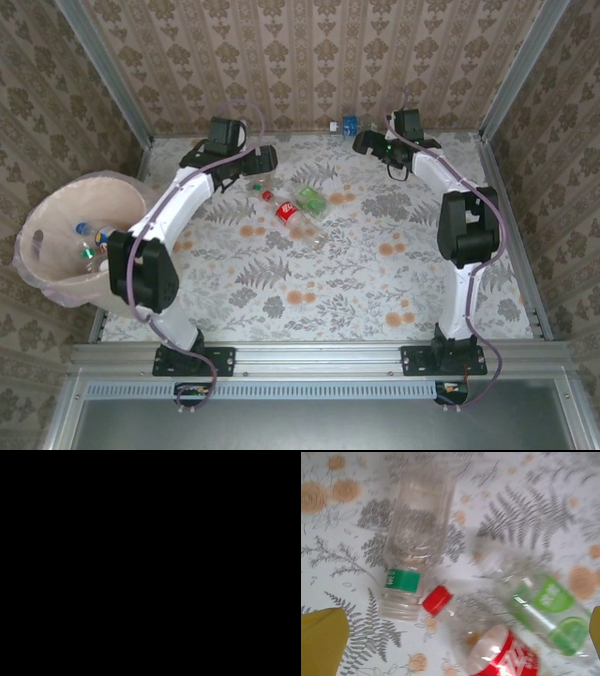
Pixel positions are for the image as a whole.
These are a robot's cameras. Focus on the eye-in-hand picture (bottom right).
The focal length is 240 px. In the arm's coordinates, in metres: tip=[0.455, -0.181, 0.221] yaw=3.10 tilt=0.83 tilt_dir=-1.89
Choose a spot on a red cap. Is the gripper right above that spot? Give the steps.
Red cap: pixel (437, 600)
Spot straight below the gripper: (418, 616)
Error right in the picture ~ 0.013 m
Error up in the picture ~ 0.015 m
Picture right, in the arm's axes = (cos(yaw), sin(yaw)) = (cos(3.10), sin(3.10)) = (-0.999, 0.042)
Picture up, in the arm's axes = (-sin(yaw), cos(yaw)) = (-0.042, -0.999)
Move = error right * picture right + error up * picture up = 0.013 * (-0.999, 0.042) + 0.015 * (-0.042, -0.999) = (-0.014, -0.014) m
Goal = tip + move = (0.455, -0.181) + (-0.014, -0.014) = (0.441, -0.195) m
Length of the move = sqrt((-0.014)**2 + (-0.014)**2) = 0.01980 m
Lined up (within 0.02 m)? 0.01980 < 0.02, so yes
